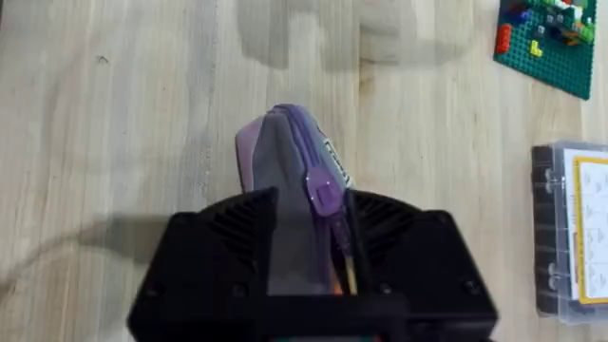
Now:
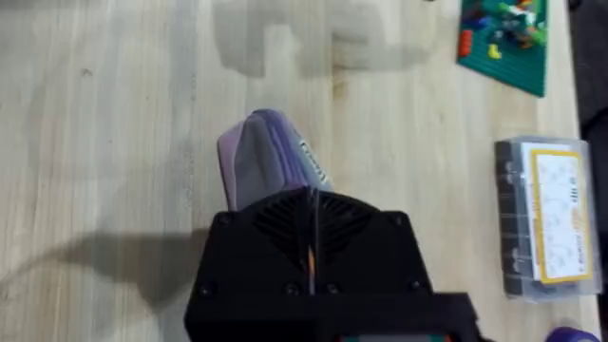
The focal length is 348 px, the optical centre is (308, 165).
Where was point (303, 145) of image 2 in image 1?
[327, 144]
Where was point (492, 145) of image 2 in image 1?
[530, 150]
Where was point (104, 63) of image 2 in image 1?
[120, 50]
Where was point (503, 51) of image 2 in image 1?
[545, 48]
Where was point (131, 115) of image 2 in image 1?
[147, 105]
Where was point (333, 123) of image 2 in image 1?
[359, 121]
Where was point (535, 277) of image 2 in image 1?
[573, 296]
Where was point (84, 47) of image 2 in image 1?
[100, 32]
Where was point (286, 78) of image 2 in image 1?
[310, 71]
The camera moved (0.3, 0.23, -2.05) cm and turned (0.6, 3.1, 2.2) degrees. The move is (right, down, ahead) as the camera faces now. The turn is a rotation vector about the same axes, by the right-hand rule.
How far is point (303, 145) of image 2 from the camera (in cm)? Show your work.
In image 1: (327, 144)
Lens distortion: small
Corrected for the turn = (327, 144) rotated by (-0.6, -3.1, -2.2) degrees = (307, 147)
Disparity in x = 307 - 303 = 4 px, too small to triangulate
Depth ≈ 27.7 cm
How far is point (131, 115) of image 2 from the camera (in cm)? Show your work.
In image 1: (147, 105)
Lens distortion: small
Corrected for the turn = (147, 105) rotated by (-0.6, -3.1, -2.2) degrees = (122, 114)
Disparity in x = 122 - 131 = -9 px, too small to triangulate
Depth ≈ 29.2 cm
